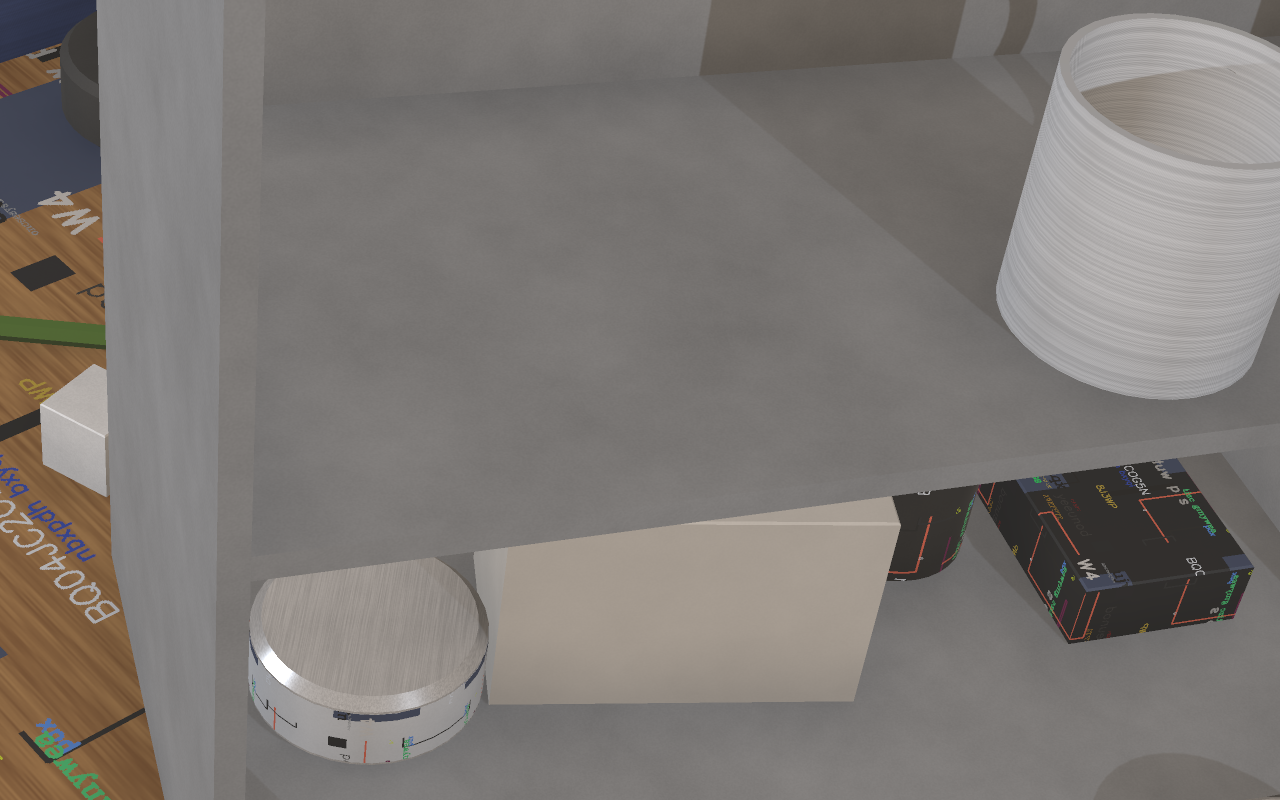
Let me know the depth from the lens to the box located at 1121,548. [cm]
91.2 cm
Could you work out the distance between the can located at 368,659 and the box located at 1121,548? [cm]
30.3 cm
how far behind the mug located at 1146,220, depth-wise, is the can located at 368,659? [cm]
12.8 cm
